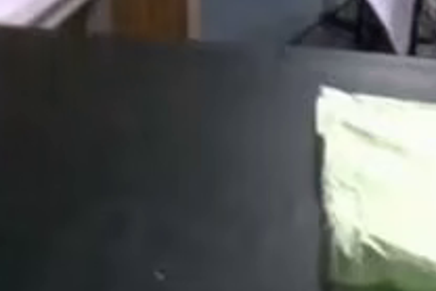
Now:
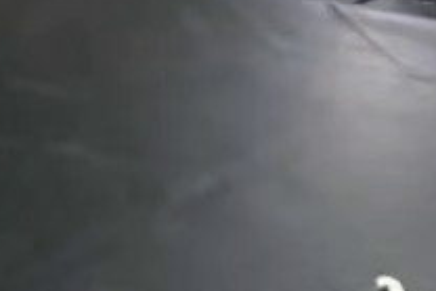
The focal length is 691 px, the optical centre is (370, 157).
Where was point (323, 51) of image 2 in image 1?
[271, 71]
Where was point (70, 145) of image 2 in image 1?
[114, 114]
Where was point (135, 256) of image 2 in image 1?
[153, 152]
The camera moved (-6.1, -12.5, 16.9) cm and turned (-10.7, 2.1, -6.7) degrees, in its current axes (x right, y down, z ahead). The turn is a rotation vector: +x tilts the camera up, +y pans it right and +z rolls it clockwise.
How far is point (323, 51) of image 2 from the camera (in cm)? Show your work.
In image 1: (271, 71)
Lens distortion: small
Without the rotation = (271, 71) rotated by (10.7, -2.1, 6.7) degrees = (259, -79)
Shift in y = -79 - 51 = -130 px
Pixels from centre = -79 - 157 = -236 px
Depth = (focal length · move down - pixels from centre · move ahead) / shift = (691 · (-12.5) - (-236) · 16.9) / (-130) = (-8637.5 - (-3988.4)) / (-130) = -4649.1 / (-130) = 35.8 cm
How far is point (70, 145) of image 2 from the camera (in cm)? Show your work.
In image 1: (114, 114)
Lens distortion: small
Without the rotation = (114, 114) rotated by (10.7, -2.1, 6.7) degrees = (90, -53)
Shift in y = -53 - 145 = -198 px
Pixels from centre = -53 - 157 = -210 px
Depth = (focal length · move down - pixels from centre · move ahead) / shift = (691 · (-12.5) - (-210) · 16.9) / (-198) = (-8637.5 - (-3549)) / (-198) = -5088.5 / (-198) = 25.7 cm
